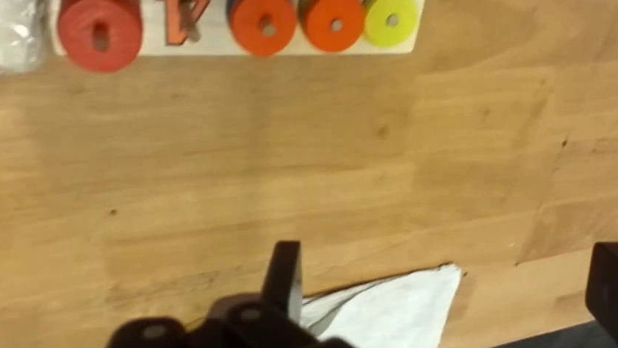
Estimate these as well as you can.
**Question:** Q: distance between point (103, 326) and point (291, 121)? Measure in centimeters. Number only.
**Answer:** 21.9

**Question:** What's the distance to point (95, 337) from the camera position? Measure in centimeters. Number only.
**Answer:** 43.2

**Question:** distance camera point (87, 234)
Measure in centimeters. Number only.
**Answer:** 37.7

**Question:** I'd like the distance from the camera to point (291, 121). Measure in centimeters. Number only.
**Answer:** 37.7

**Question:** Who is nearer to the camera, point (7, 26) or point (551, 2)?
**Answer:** point (7, 26)

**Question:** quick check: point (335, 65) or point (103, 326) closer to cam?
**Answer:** point (335, 65)

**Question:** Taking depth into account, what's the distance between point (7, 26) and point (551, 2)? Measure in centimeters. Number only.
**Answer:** 34.5

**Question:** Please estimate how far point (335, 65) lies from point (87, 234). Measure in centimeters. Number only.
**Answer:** 20.3

